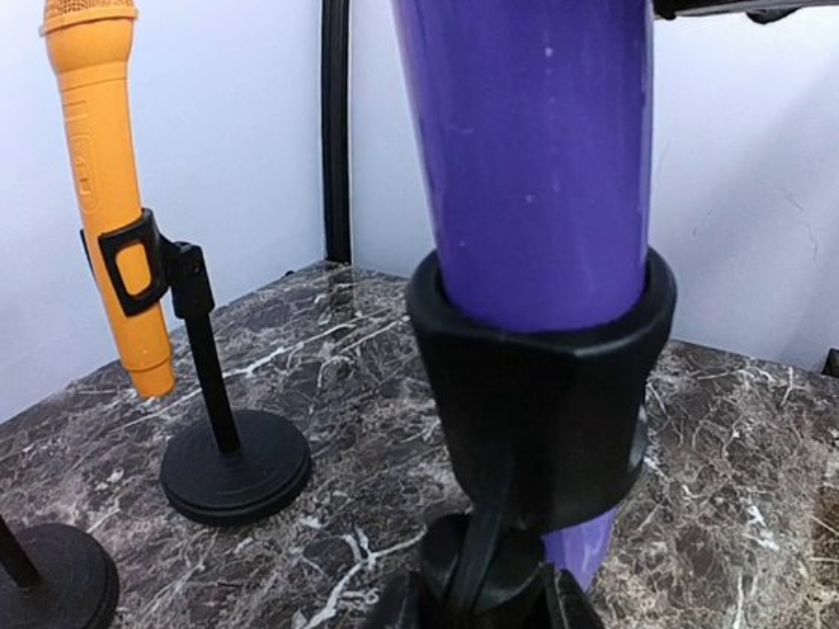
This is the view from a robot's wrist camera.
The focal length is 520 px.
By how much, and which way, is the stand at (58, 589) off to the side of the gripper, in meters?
0.237 meters left, approximately.
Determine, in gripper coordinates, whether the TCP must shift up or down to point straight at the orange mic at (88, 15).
Go up.
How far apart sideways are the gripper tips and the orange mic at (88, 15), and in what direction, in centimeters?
That's 16.7 centimeters left.
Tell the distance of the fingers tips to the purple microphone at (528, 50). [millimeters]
93 millimeters, roughly.
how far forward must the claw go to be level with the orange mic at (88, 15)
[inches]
Roughly 5.1 inches ahead of the tips.
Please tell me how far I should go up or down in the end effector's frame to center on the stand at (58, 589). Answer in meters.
The gripper should go 0.134 meters down.
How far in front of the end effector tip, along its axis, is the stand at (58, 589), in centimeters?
Close to 5.8 centimeters.
